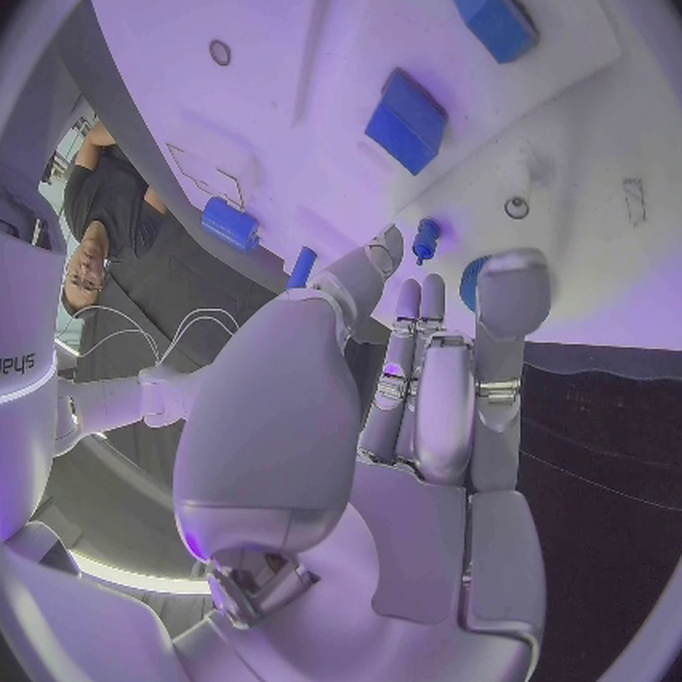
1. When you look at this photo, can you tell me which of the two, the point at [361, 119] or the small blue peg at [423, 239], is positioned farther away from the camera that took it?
small blue peg at [423, 239]
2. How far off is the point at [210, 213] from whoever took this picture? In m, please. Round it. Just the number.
0.20
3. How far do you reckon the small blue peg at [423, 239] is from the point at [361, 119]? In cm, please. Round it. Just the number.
6
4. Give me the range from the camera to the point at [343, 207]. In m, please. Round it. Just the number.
0.13
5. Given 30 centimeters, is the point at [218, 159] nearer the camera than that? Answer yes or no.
yes
